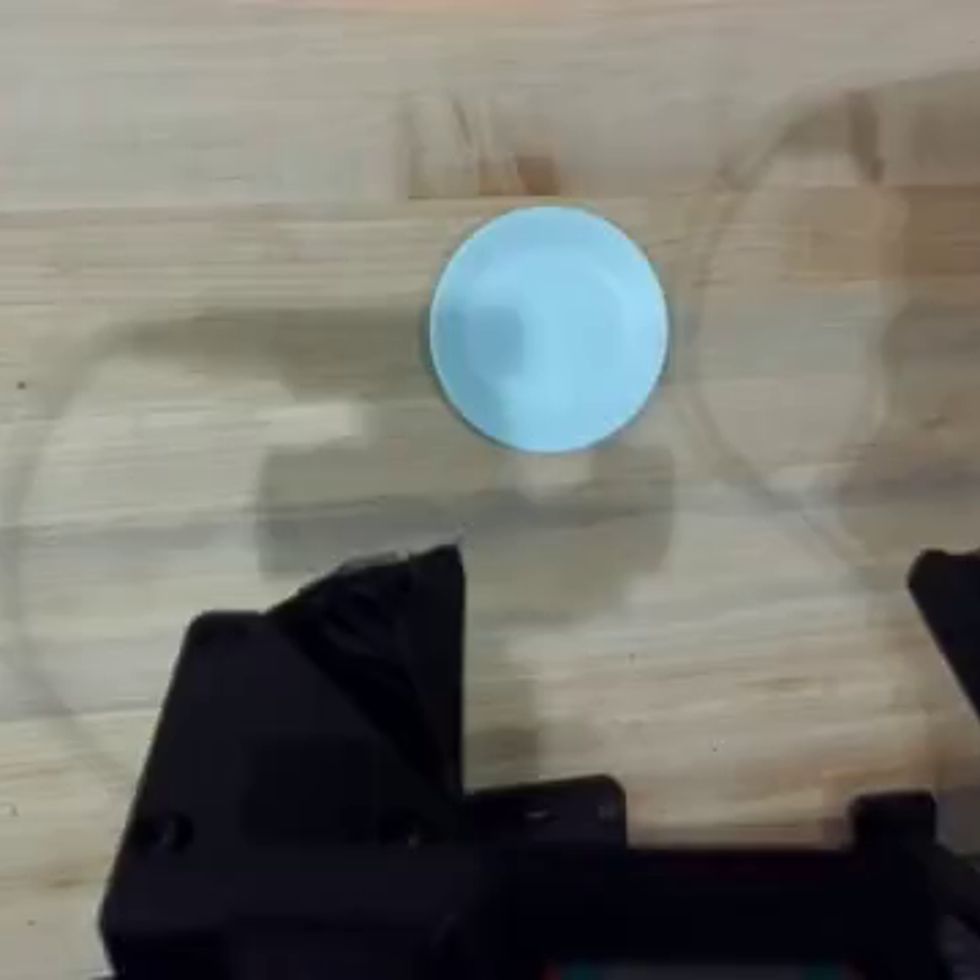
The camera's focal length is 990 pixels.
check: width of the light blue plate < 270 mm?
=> yep
